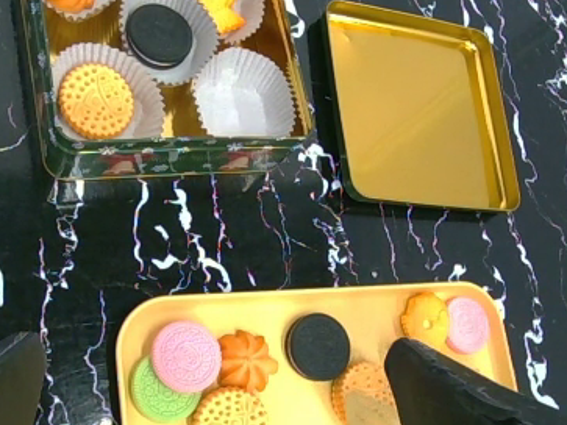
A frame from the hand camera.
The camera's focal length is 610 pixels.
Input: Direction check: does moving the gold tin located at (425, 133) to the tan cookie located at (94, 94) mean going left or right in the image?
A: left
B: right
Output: A
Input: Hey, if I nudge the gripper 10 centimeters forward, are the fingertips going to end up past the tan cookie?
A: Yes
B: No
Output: B
